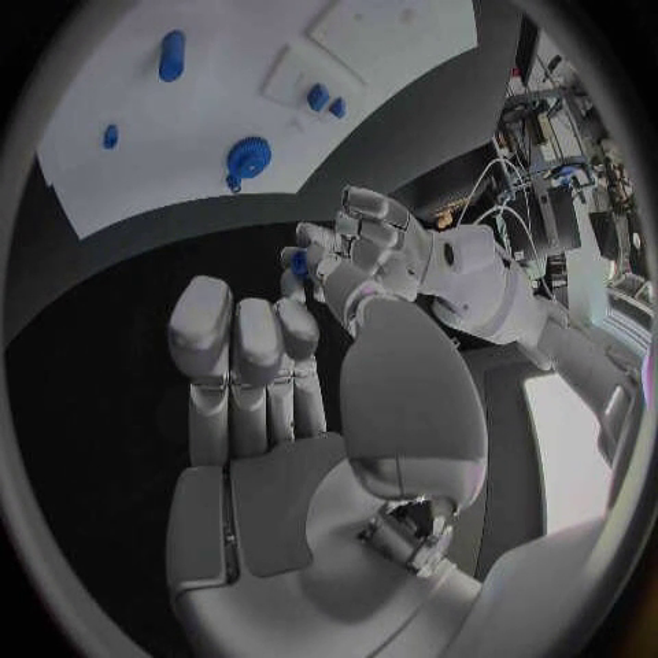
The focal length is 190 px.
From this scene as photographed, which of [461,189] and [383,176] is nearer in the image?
[383,176]

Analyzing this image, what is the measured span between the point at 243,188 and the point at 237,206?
0.055 meters

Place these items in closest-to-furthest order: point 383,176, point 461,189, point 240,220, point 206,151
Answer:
1. point 206,151
2. point 240,220
3. point 383,176
4. point 461,189

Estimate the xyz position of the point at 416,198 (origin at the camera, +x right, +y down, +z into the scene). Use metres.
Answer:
(0.683, -0.764, 1.130)

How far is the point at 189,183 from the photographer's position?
0.597 feet

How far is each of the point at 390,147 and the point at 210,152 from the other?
0.349 meters

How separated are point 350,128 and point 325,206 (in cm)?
29.9

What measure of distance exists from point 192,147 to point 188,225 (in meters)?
0.163

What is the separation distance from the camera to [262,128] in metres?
0.168

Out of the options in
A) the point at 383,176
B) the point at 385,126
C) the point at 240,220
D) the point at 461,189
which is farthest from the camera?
the point at 461,189

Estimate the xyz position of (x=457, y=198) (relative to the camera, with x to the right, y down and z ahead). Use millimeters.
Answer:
(987, -767, 1020)

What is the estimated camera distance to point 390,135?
0.269 m

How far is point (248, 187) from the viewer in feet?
0.879

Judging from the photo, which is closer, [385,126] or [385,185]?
[385,126]

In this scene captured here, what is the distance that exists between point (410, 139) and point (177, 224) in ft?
1.560

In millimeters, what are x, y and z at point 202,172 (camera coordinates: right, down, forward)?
(-159, -165, 179)

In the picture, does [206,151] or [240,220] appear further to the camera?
[240,220]

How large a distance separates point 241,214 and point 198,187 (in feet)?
0.488

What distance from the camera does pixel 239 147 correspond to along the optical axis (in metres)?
0.172

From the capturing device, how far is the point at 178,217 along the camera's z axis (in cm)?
22.9

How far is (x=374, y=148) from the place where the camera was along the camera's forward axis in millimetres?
304

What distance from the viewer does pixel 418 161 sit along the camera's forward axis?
0.397 metres

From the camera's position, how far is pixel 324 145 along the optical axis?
253 millimetres
